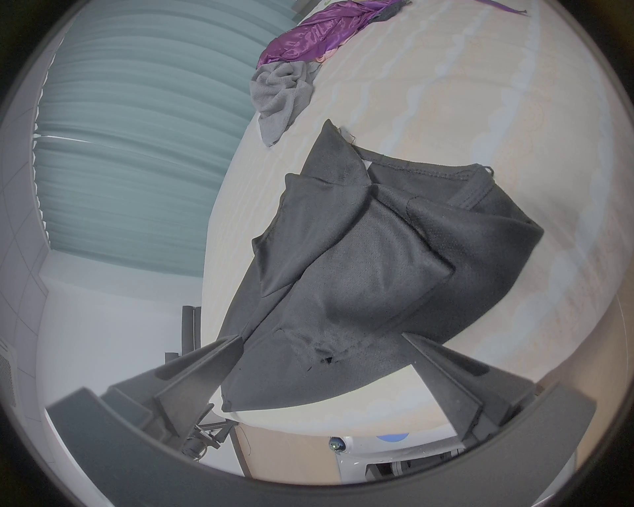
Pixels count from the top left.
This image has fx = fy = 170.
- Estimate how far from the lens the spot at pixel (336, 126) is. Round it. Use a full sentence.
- The spot at pixel (336, 126) appears at a camera distance of 7 inches.
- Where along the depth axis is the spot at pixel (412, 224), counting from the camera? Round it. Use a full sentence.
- The camera sees the spot at pixel (412, 224) at a depth of 4 inches.
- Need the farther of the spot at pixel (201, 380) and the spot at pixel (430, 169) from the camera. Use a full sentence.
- Checking the spot at pixel (201, 380) against the spot at pixel (430, 169), the farther from the camera turns out to be the spot at pixel (430, 169).
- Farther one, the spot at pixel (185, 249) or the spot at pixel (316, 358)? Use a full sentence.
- In this photo, of the spot at pixel (185, 249) and the spot at pixel (316, 358), the more distant one is the spot at pixel (185, 249).
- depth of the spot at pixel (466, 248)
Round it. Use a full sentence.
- The estimated depth of the spot at pixel (466, 248) from the camera is 3 inches.
